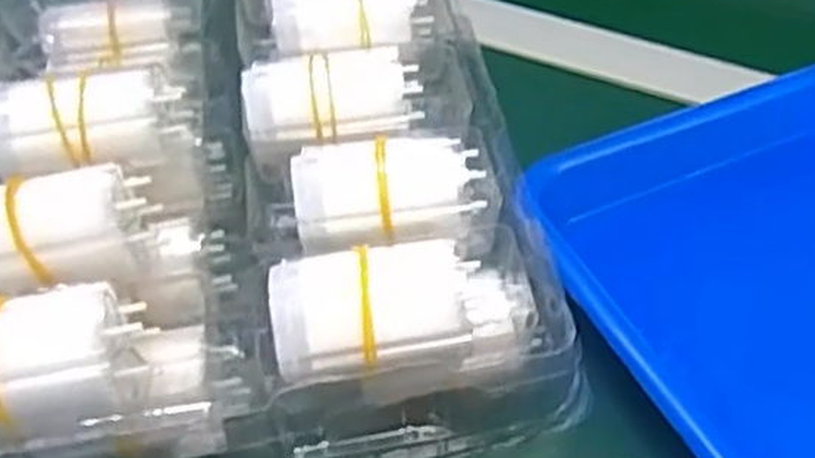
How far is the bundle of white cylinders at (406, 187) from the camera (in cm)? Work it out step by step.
Edges: (293, 209), (497, 190)
Actual size: about 7.0 cm
Size in the image = sqrt((497 - 293)^2 + (209 - 190)^2) = 205 px
Focal length: about 940 px
Depth = focal length * actual size / size in the image = 940 * 7.0 / 205 = 32.1 cm
